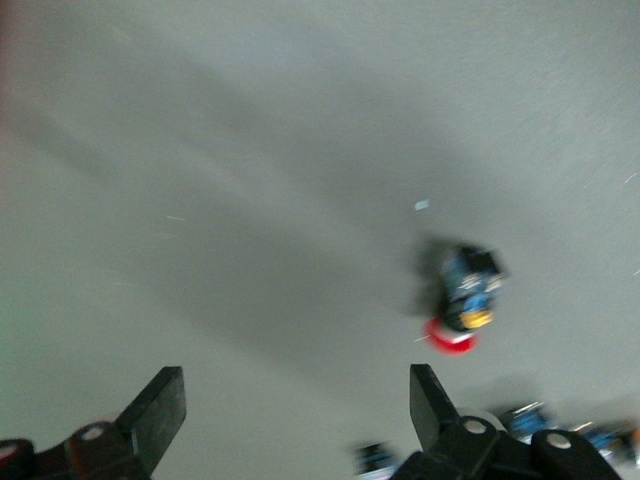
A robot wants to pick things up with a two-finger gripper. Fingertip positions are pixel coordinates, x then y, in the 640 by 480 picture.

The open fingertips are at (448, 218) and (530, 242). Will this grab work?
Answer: No

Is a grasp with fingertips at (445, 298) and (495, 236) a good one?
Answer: No

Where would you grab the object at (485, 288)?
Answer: [[419, 300], [494, 307]]

